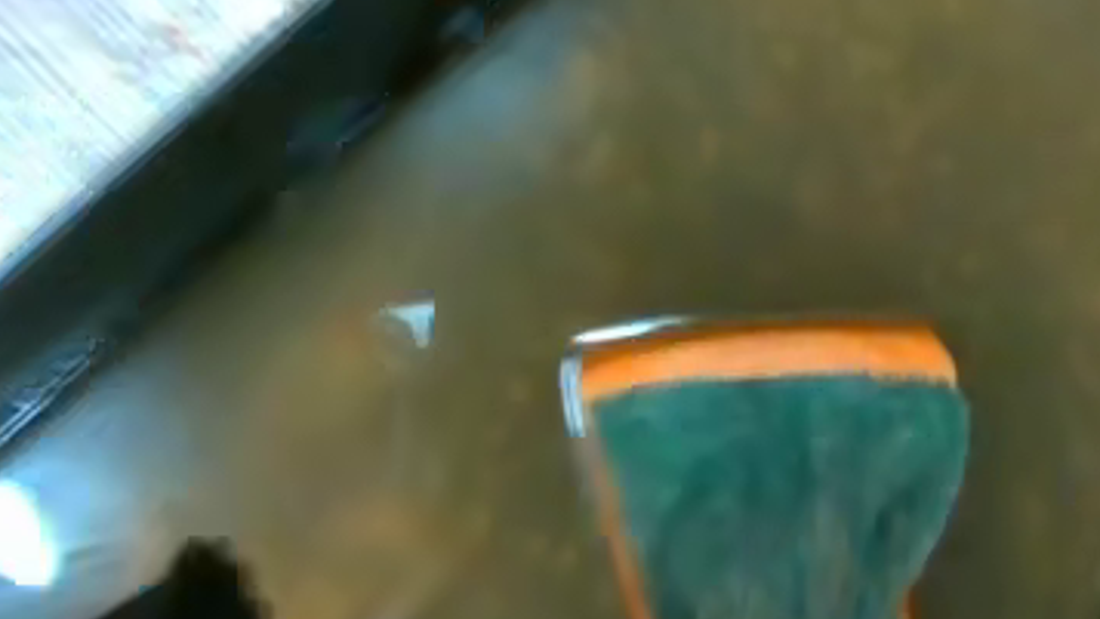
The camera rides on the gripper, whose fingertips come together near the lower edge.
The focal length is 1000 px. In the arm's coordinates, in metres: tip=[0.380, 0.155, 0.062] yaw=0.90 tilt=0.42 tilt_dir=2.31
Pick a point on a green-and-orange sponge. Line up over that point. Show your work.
Green-and-orange sponge: pixel (771, 531)
Where the gripper would land: (652, 502)
Gap right in the picture ≈ 0.015 m
Gap up in the picture ≈ -0.003 m
Picture right, in the arm's axes = (cos(yaw), sin(yaw)) = (cos(0.90), sin(0.90)) = (0.622, 0.783)
Picture up, in the arm's axes = (-sin(yaw), cos(yaw)) = (-0.783, 0.622)
Move = gap right × picture right + gap up × picture up = 0.015 × (0.622, 0.783) + (-0.003) × (-0.783, 0.622) = (0.012, 0.010) m
Target = tip + move = (0.380, 0.155) + (0.012, 0.010) = (0.392, 0.165) m
Length of the move = √(0.012² + 0.010²) = 0.016 m
Lined up before the move (within 0.02 m)? 0.016 < 0.02, so yes
